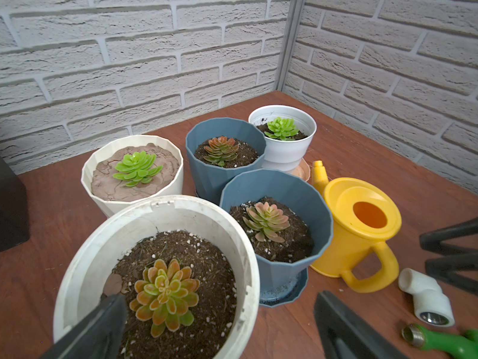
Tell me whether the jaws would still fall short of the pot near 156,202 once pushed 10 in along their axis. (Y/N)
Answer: N
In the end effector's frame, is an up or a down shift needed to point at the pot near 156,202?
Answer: down
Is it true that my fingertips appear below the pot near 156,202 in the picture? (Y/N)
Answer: Y
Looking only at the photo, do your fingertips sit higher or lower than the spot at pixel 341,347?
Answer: higher
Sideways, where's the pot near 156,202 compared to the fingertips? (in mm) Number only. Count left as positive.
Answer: +72
